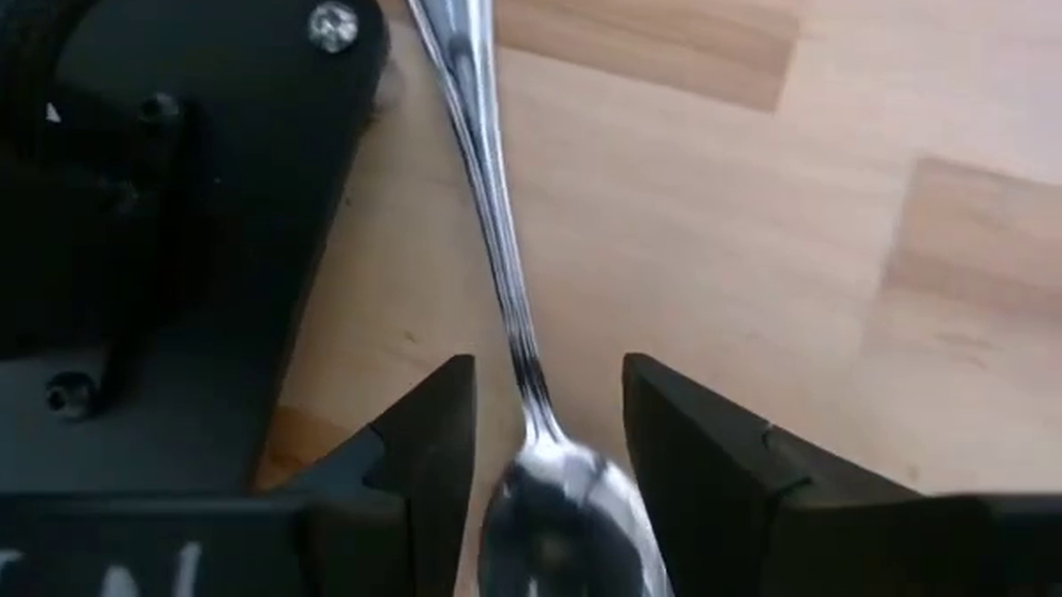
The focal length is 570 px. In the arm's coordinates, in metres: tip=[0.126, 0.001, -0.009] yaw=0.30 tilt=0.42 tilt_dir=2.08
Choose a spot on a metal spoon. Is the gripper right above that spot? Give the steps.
Metal spoon: pixel (497, 262)
Going straight down, the gripper lands at: (554, 376)
Error right in the image ≈ -0.012 m
Error up in the image ≈ 0.025 m
Image right, in the arm's axes = (cos(yaw), sin(yaw)) = (cos(0.30), sin(0.30)) = (0.955, 0.296)
Image up, in the arm's axes = (-sin(yaw), cos(yaw)) = (-0.296, 0.955)
Move = error right · image right + error up · image up = -0.012 · (0.955, 0.296) + 0.025 · (-0.296, 0.955) = (-0.019, 0.020) m
New position = tip + move = (0.126, 0.001) + (-0.019, 0.020) = (0.107, 0.021) m
Distance to move = √((-0.019)² + 0.020²) = 0.028 m
Lined up (within 0.02 m)? 0.028 ≥ 0.02, so no
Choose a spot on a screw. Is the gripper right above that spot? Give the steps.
Screw: pixel (161, 110)
Going straight down, the gripper lands at: (554, 376)
Error right in the image ≈ -0.075 m
Error up in the image ≈ 0.052 m
Image right, in the arm's axes = (cos(yaw), sin(yaw)) = (cos(0.30), sin(0.30)) = (0.955, 0.296)
Image up, in the arm's axes = (-sin(yaw), cos(yaw)) = (-0.296, 0.955)
Move = error right · image right + error up · image up = -0.075 · (0.955, 0.296) + 0.052 · (-0.296, 0.955) = (-0.087, 0.027) m
New position = tip + move = (0.126, 0.001) + (-0.087, 0.027) = (0.039, 0.028) m
Distance to move = √((-0.087)² + 0.027²) = 0.091 m
Lined up (within 0.02 m)? 0.091 ≥ 0.02, so no
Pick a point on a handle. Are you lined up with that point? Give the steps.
Handle: pixel (453, 68)
Going straight down, the gripper lands at: (554, 376)
Error right in the image ≈ -0.022 m
Error up in the image ≈ 0.068 m
Image right, in the arm's axes = (cos(yaw), sin(yaw)) = (cos(0.30), sin(0.30)) = (0.955, 0.296)
Image up, in the arm's axes = (-sin(yaw), cos(yaw)) = (-0.296, 0.955)
Move = error right · image right + error up · image up = -0.022 · (0.955, 0.296) + 0.068 · (-0.296, 0.955) = (-0.041, 0.058) m
New position = tip + move = (0.126, 0.001) + (-0.041, 0.058) = (0.085, 0.059) m
Distance to move = √((-0.041)² + 0.058²) = 0.071 m
Lined up (within 0.02 m)? 0.071 ≥ 0.02, so no
